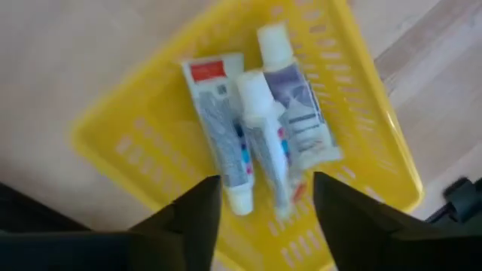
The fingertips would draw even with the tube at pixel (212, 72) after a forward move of 1.5 in.
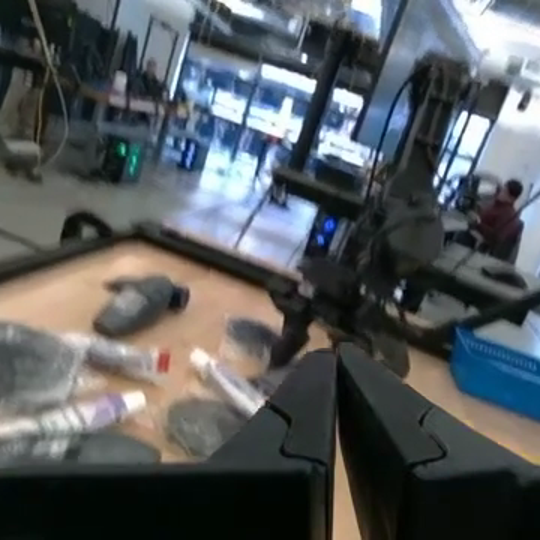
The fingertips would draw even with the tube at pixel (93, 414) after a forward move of 7.9 in.
